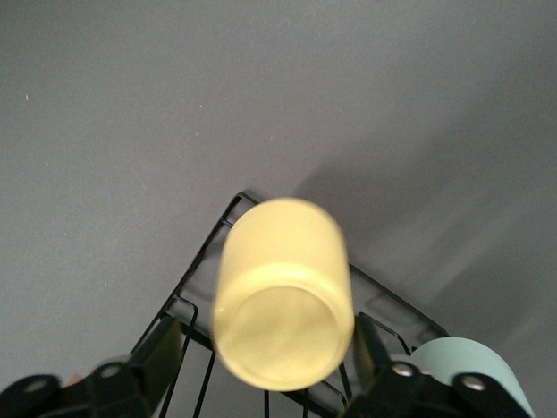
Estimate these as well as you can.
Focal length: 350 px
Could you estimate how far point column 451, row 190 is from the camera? It's 28.6 centimeters away.
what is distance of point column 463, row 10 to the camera 25.9 centimeters from the camera.
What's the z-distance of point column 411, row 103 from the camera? Roughly 27.3 centimeters.
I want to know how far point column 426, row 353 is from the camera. Approximately 22.6 centimeters.
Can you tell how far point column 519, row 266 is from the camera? Depth: 29.8 centimeters.
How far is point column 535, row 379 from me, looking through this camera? It's about 31.8 centimeters away.
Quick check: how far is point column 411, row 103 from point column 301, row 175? Somewhere around 10.4 centimeters.
